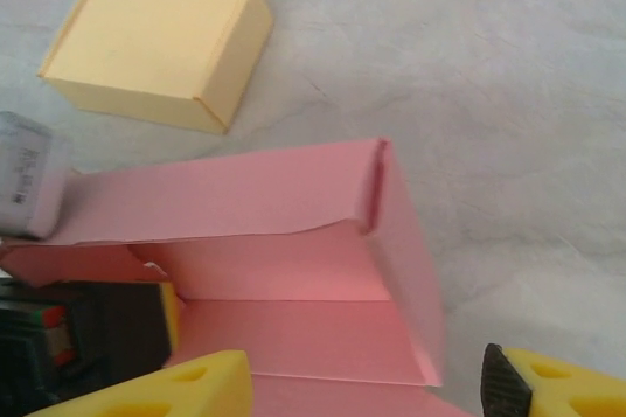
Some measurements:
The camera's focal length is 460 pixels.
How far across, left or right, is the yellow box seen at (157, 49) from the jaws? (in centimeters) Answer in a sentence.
The lateral shift required before the jaws line up with the yellow box seen at (157, 49) is 15 centimeters left.
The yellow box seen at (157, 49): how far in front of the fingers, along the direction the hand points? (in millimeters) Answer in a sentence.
The along-axis distance from the fingertips to the yellow box seen at (157, 49) works out to 273 millimeters.
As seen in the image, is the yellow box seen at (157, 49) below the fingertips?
No.
